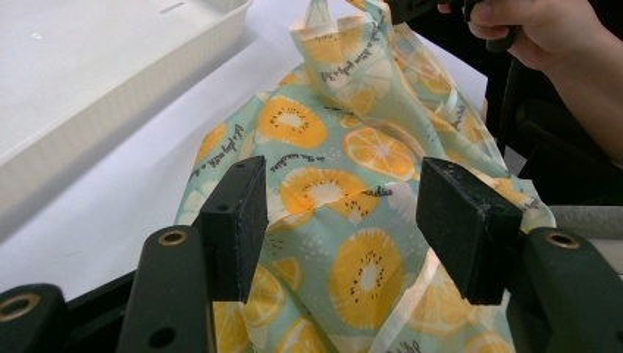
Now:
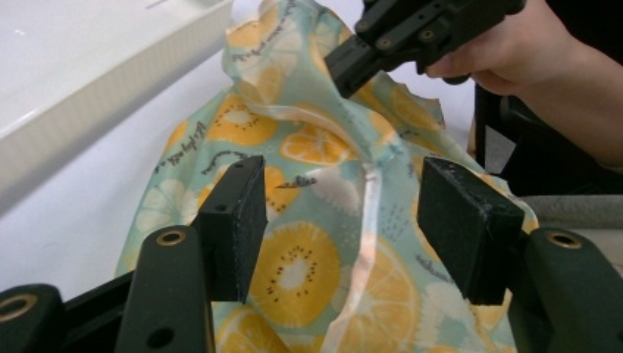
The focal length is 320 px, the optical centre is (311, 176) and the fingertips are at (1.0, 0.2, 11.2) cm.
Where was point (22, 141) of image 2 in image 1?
[35, 156]
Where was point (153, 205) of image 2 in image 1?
[195, 207]
